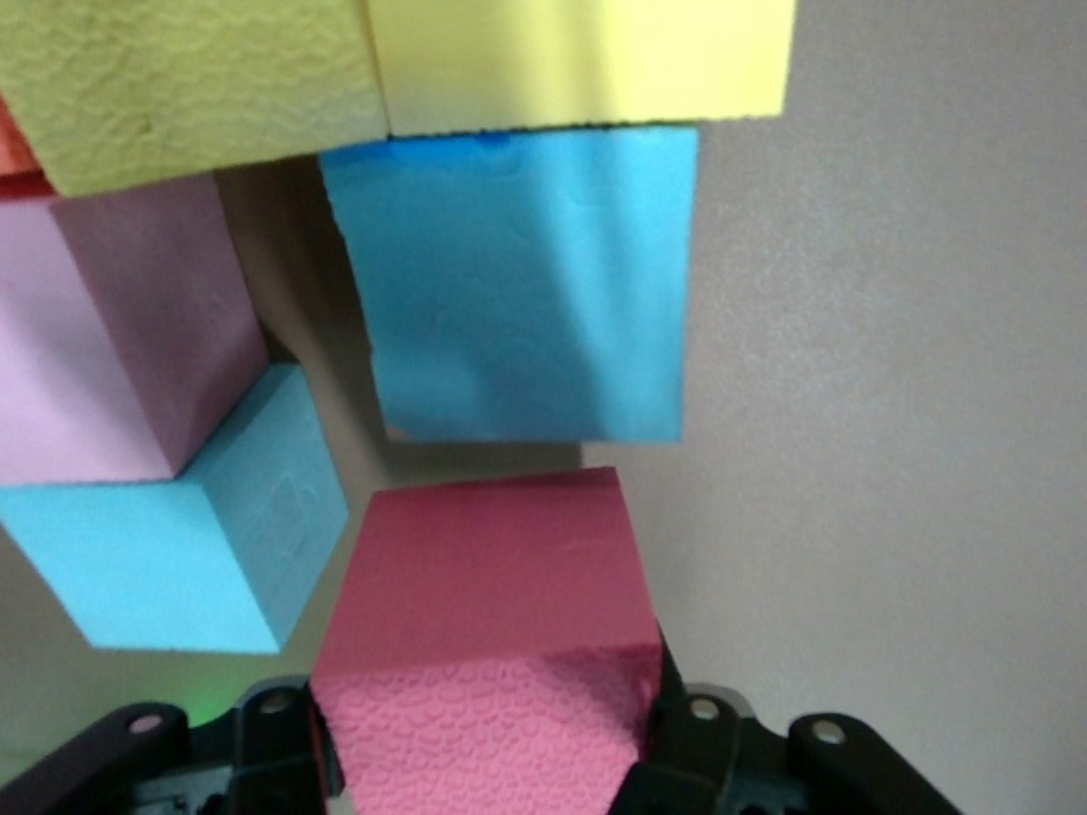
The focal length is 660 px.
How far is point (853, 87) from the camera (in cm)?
14.3
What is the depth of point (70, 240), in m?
0.118
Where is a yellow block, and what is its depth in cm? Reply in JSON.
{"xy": [466, 63], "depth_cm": 9.5}
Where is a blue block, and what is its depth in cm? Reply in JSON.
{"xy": [518, 258], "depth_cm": 11.2}
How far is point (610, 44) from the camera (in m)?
0.092
